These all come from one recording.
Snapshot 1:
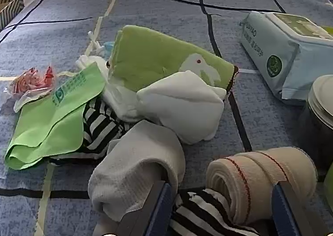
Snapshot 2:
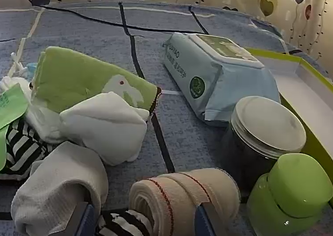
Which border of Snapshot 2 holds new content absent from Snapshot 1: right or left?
right

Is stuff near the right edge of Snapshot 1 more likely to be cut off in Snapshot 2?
no

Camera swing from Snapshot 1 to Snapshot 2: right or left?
right

